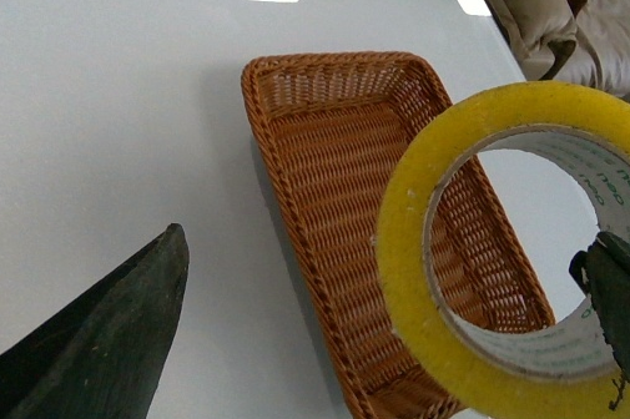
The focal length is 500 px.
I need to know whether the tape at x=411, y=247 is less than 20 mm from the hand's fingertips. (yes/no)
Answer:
No
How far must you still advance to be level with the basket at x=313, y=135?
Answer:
37.6 cm more.
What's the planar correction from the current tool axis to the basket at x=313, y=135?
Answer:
To line the gripper up with the basket at x=313, y=135 in its own frame, it should move 3.3 cm to the left and 18.5 cm down.
